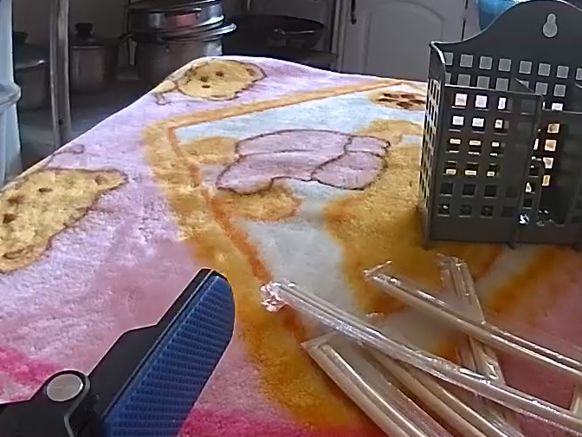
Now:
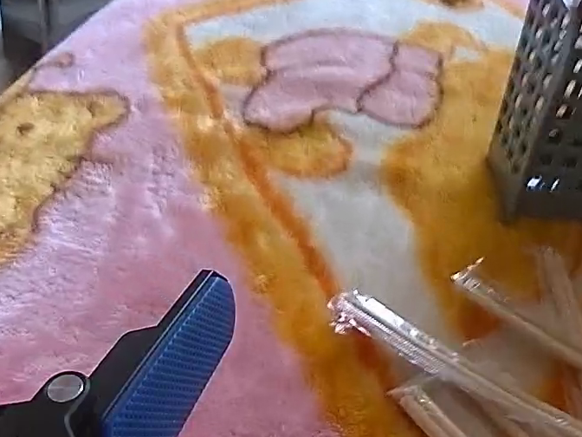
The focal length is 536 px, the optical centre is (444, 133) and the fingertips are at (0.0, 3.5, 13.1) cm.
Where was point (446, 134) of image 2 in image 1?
[384, 193]
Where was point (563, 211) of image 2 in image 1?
[476, 236]
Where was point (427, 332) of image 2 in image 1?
[342, 309]
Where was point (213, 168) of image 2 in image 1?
[189, 216]
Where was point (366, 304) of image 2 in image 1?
[293, 289]
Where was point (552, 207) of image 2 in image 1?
[464, 231]
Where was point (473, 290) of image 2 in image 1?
[382, 282]
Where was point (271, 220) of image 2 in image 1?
[230, 245]
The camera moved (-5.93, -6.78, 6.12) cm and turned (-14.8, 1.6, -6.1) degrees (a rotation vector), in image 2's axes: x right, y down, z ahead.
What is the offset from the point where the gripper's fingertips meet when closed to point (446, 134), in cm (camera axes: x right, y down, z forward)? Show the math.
Same point in image 1: (384, 193)
Lens distortion: small
With the camera's turn undone = (384, 193) rotated by (14.8, -1.6, 6.1) degrees = (370, 46)
Parallax in y = 46 − 134 = -88 px
Pixels from centre = 46 − 133 = -87 px
Depth = (focal length × move down − pixels from centre × move ahead) / parallax = (536 × (-6.78) − (-87) × 6.12) / (-88) = (-3634.08 − (-532.44)) / (-88) = -3101.64 / (-88) = 35.2 cm
Right of the camera = (x − centre x) × depth / focal length = (446 − 444) × 35.2 / 536 = 0.1 cm
Down from the camera = (y − centre y) × depth / focal length = (134 − 133) × 35.2 / 536 = 0.1 cm
Offset = (right, down, depth) − fingertips = (0.1, 0.1, 35.2) − (0.0, 3.5, 13.1) = (0.1, -3.4, 22.1) cm
Would closing now pinch that exact spot? no
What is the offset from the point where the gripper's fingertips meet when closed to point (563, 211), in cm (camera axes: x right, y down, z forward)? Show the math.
Same point in image 1: (476, 236)
Lens distortion: small
With the camera's turn undone = (476, 236) rotated by (14.8, -1.6, 6.1) degrees = (457, 98)
Parallax in y = 98 − 211 = -113 px
Pixels from centre = 98 − 133 = -35 px
Depth = (focal length × move down − pixels from centre × move ahead) / parallax = (536 × (-6.78) − (-35) × 6.12) / (-113) = (-3634.08 − (-214.2)) / (-113) = -3419.88 / (-113) = 30.3 cm
Right of the camera ≈ 6.9 cm
Down from the camera ≈ 4.6 cm
Offset = (right, down, depth) − fingertips = (6.9, 4.6, 30.3) − (0.0, 3.5, 13.1) = (6.9, 1.1, 17.2) cm
Would closing now pinch that exact spot? no
